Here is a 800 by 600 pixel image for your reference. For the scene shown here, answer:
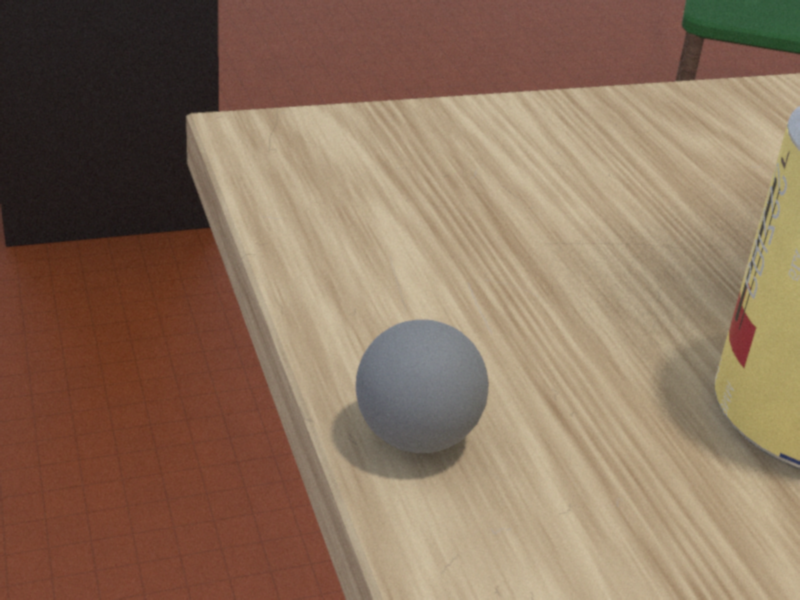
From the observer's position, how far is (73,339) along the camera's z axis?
6.394 feet

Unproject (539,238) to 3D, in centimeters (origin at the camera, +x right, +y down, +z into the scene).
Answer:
(5.9, -2.6, 51.2)

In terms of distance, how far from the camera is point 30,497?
1.648m

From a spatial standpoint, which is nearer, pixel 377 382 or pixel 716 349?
pixel 377 382

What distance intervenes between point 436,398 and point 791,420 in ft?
0.386

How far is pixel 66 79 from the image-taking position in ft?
6.612

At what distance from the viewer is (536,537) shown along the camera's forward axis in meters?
0.364

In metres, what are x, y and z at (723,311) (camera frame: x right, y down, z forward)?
(0.128, 0.005, 0.476)

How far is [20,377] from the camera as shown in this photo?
6.099 feet

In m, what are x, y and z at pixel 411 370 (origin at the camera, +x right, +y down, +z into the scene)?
(0.004, 0.021, 0.367)

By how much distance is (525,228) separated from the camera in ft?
1.698

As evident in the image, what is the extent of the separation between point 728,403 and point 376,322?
130 millimetres

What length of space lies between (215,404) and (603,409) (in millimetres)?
1471

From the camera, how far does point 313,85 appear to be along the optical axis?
111.53 inches

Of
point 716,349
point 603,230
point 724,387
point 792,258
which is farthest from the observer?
point 603,230

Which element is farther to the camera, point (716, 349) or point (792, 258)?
point (716, 349)

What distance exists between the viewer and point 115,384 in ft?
6.111

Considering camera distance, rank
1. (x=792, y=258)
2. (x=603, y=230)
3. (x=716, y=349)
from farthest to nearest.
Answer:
(x=603, y=230)
(x=716, y=349)
(x=792, y=258)

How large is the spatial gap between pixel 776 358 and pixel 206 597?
1251 millimetres

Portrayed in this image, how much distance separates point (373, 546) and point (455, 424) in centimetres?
4.5

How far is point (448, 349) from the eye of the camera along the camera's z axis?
0.371 m

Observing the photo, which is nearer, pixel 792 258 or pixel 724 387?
pixel 792 258

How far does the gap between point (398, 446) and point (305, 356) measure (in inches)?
2.62
